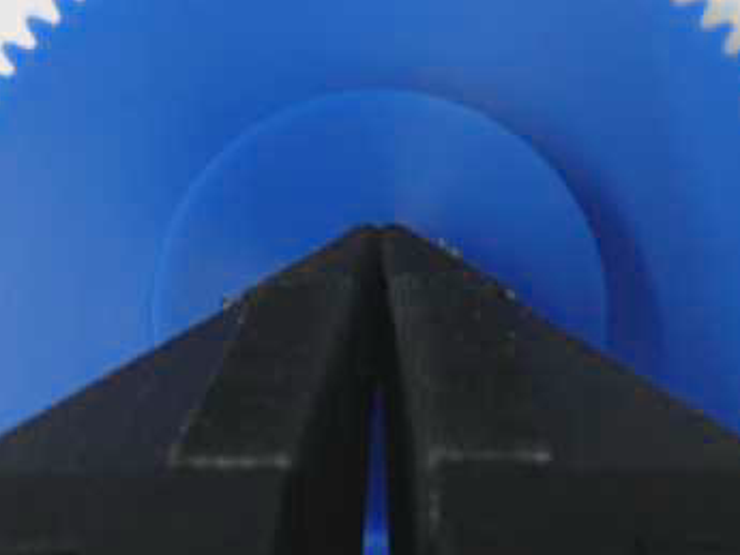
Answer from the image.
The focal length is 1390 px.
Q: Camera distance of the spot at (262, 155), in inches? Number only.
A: 6.6
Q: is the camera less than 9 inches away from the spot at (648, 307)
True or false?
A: True.
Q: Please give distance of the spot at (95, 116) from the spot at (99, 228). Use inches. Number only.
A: 0.5
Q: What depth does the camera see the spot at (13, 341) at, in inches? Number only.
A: 6.8
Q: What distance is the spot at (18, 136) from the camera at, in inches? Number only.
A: 6.8
